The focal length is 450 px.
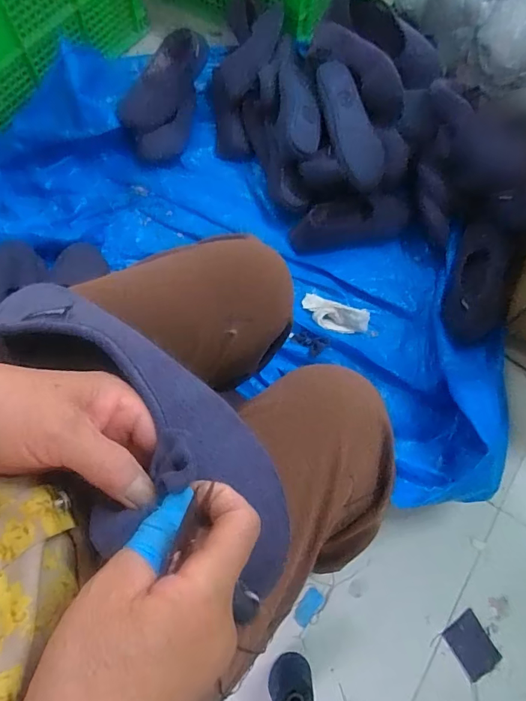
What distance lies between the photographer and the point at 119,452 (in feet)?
0.768

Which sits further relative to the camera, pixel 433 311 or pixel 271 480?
pixel 433 311

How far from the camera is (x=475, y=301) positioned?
2.637 feet

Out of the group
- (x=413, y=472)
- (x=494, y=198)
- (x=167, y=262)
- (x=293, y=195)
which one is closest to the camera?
(x=167, y=262)

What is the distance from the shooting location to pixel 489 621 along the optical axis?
725 millimetres

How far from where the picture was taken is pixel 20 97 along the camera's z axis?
38.23 inches

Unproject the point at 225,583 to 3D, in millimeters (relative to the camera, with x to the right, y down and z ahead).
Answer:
(-16, 101, 195)

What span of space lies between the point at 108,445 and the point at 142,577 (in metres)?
0.068

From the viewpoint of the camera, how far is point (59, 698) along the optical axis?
0.168 metres

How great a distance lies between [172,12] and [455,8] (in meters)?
0.713

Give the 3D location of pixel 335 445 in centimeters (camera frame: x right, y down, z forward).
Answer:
(5.1, 6.7, 31.7)

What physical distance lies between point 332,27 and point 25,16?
608 millimetres

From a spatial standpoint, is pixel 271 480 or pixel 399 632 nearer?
pixel 271 480

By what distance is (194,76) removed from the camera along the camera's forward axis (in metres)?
0.983

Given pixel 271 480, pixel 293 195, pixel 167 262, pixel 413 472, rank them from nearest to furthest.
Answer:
pixel 271 480, pixel 167 262, pixel 413 472, pixel 293 195

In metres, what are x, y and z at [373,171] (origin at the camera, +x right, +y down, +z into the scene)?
(0.226, -0.366, 0.921)

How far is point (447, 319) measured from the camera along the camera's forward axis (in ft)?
2.766

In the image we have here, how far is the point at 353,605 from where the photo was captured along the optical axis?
722 millimetres

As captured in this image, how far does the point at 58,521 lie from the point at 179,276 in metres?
0.202

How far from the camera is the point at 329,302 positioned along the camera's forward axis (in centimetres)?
87.5

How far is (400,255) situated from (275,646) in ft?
2.461

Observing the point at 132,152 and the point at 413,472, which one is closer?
the point at 413,472

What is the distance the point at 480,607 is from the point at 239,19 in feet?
4.817
